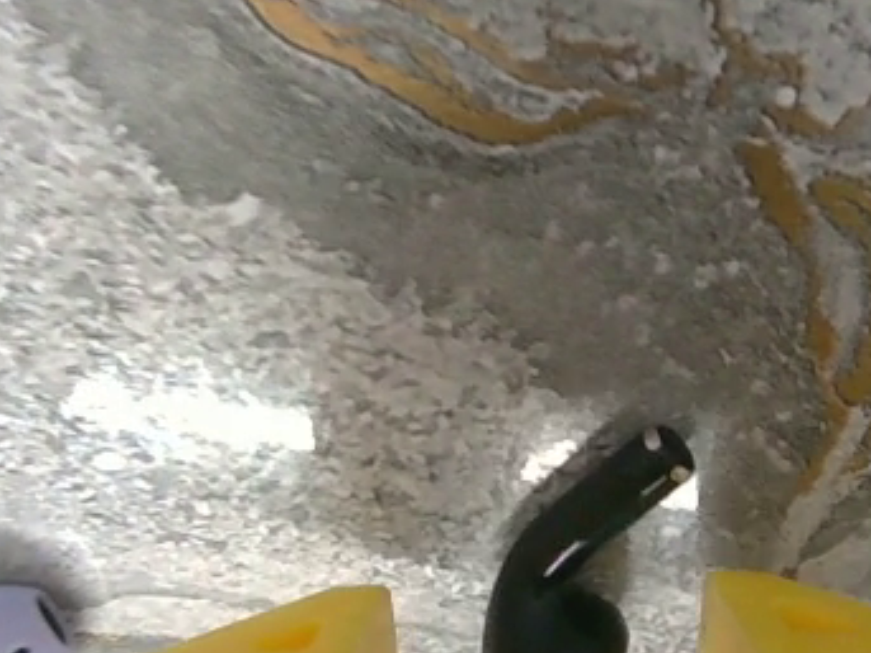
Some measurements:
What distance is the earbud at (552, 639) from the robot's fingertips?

~0.4 cm.

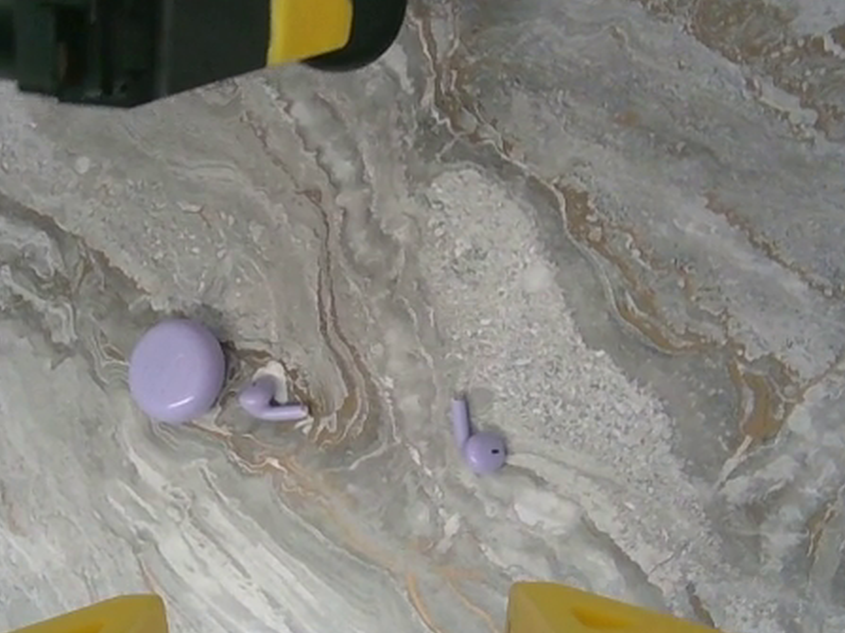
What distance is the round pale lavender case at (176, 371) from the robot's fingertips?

~26.0 cm.

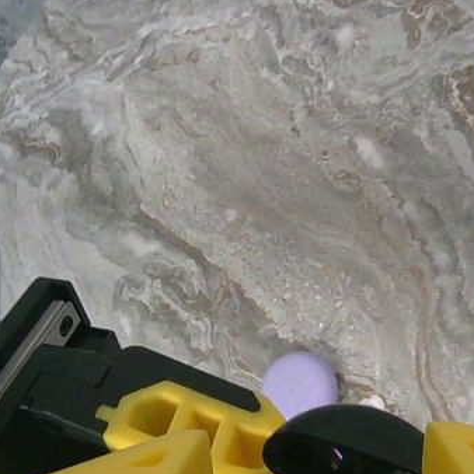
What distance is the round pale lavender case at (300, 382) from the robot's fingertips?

~24.8 cm.

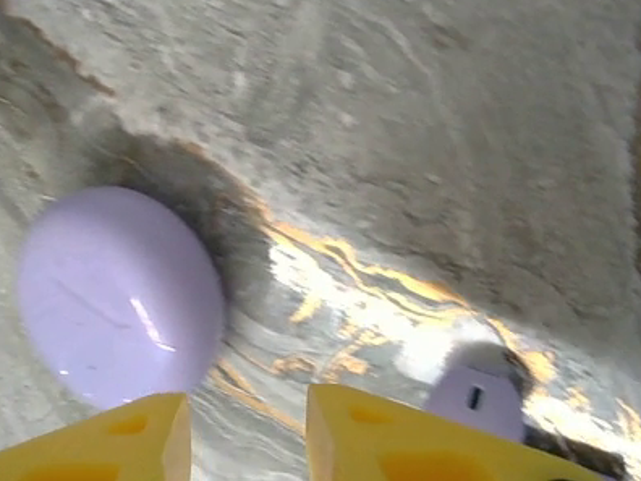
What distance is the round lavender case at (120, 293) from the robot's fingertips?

~3.8 cm.

